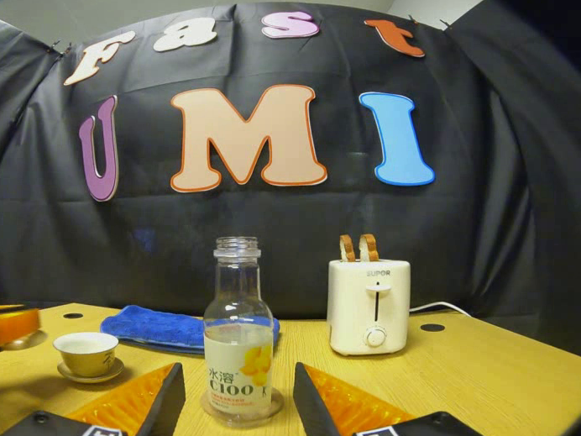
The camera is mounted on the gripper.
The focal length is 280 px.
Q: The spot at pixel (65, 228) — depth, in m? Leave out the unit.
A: 0.597
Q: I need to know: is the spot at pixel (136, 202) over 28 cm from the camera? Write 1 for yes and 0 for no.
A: 1
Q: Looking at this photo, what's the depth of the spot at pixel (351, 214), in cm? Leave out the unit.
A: 65.3
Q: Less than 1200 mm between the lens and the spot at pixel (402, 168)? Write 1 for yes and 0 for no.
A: 1
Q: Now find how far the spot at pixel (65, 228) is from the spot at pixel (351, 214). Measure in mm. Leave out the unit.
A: 829
